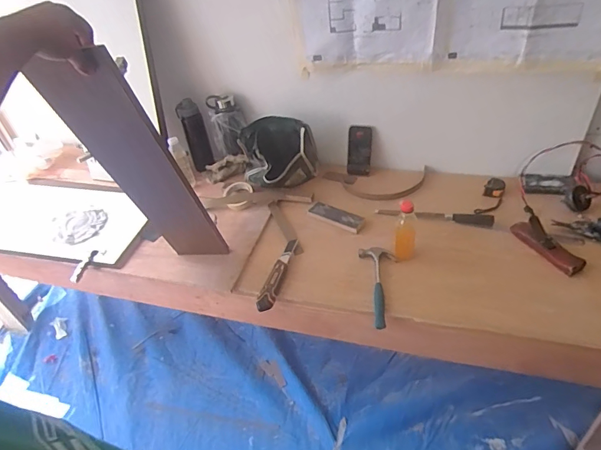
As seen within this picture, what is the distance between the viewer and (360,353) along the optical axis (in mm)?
1590

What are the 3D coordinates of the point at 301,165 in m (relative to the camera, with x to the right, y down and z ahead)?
(0.002, -0.193, 1.398)

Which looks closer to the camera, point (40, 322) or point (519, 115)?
point (519, 115)

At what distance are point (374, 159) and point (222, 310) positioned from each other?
69.3 cm

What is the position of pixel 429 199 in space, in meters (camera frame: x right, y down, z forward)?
(0.386, -0.075, 1.282)

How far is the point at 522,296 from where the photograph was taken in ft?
3.324

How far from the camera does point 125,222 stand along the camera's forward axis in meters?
1.373

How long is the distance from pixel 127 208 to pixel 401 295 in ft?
3.097

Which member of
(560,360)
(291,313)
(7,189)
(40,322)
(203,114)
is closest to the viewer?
(560,360)

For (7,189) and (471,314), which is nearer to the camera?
(471,314)

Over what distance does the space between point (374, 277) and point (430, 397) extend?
62.6 cm

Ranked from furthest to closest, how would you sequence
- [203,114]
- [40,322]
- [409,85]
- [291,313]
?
[40,322], [203,114], [409,85], [291,313]

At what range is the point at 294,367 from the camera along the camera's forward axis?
1.634 metres

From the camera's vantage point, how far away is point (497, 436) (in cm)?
135.9

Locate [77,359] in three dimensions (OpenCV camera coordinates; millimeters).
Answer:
(-950, 574, 1811)

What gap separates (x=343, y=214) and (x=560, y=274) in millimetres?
574

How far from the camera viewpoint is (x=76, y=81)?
69.1 cm

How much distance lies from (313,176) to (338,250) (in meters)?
0.349

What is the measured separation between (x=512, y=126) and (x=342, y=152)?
1.728 ft

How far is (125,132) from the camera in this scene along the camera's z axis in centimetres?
80.1

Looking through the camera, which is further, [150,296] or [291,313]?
[150,296]

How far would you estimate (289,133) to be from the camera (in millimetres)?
1359

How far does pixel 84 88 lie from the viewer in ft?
2.326
